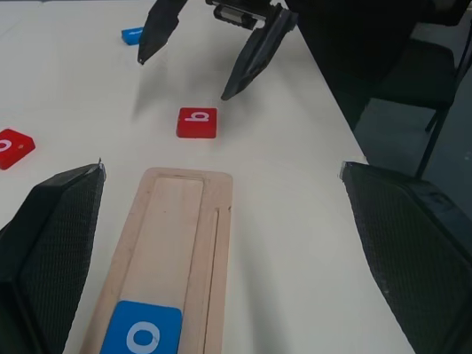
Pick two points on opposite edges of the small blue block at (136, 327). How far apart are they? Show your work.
Real size ≈ 3.1 cm
Endpoints: (108, 327), (181, 327)
Apparent size = 181 - 108 = 73 px
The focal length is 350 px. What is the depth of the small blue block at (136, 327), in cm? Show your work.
Depth = focal length · real size / apparent size = 350 · 3.1 / 73 = 14.9 cm
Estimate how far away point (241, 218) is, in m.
0.208
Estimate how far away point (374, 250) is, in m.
0.086
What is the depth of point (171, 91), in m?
0.326
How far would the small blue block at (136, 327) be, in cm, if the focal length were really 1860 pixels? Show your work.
Depth = focal length · real size / apparent size = 1860 · 3.1 / 73 = 79.0 cm
